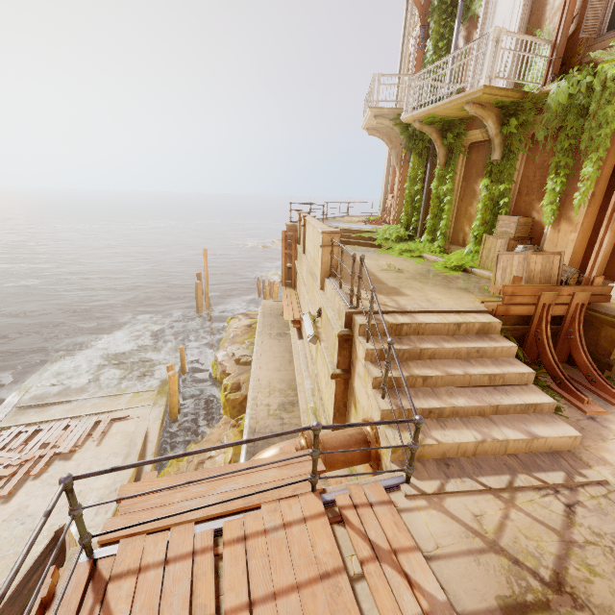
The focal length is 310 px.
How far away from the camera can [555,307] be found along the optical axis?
5992 mm

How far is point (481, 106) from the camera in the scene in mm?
7934

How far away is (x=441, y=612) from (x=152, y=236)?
79.3 meters

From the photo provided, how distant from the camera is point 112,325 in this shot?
2467 cm

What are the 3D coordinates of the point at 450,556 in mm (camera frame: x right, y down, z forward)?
(1383, 2417, 2980)

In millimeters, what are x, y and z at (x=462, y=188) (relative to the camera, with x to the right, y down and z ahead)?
(5331, -4076, 10562)

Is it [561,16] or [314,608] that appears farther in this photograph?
[561,16]

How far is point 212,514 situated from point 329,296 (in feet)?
16.6

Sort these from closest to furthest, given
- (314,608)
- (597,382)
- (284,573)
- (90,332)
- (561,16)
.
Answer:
(314,608)
(284,573)
(597,382)
(561,16)
(90,332)

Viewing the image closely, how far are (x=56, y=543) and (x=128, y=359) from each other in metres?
12.9

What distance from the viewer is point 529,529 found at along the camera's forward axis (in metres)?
3.25

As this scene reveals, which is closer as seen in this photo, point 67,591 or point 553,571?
point 67,591

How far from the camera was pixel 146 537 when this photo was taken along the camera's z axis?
3008 millimetres

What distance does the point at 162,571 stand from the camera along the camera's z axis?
2.75 m

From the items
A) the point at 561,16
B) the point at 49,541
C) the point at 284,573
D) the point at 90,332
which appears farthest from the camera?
the point at 90,332

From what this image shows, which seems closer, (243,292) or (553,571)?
(553,571)

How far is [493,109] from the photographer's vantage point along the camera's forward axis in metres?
8.06

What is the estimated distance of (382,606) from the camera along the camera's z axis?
2559mm

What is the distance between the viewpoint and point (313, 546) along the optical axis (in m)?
2.98

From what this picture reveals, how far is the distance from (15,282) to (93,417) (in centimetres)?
3266

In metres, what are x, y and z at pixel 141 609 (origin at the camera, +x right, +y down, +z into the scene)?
(-1.34, 2.45, 2.49)

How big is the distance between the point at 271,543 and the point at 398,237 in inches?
460

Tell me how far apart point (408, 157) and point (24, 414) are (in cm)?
1977
